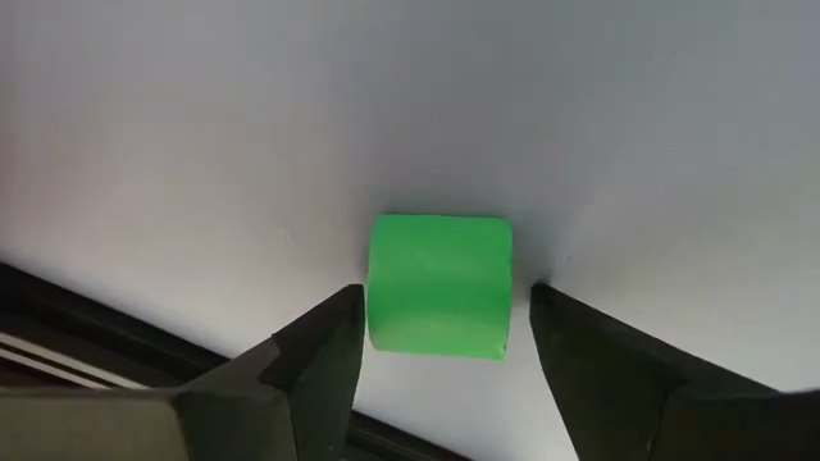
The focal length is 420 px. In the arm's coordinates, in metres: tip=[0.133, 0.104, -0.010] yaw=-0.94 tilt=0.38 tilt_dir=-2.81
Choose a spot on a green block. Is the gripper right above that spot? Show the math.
Green block: pixel (440, 284)
Spot straight below the gripper: (451, 306)
Offset right in the picture ≈ -0.003 m
Offset up in the picture ≈ 0.020 m
Picture right, in the arm's axes = (cos(yaw), sin(yaw)) = (cos(-0.94), sin(-0.94)) = (0.590, -0.808)
Picture up, in the arm's axes = (-sin(yaw), cos(yaw)) = (0.808, 0.590)
Move = offset right * picture right + offset up * picture up = -0.003 * (0.590, -0.808) + 0.020 * (0.808, 0.590) = (0.014, 0.014) m
Goal = tip + move = (0.133, 0.104) + (0.014, 0.014) = (0.147, 0.118) m
Length of the move = sqrt(0.014^2 + 0.014^2) = 0.01980 m
Lined up (within 0.02 m)? 0.01980 < 0.02, so yes
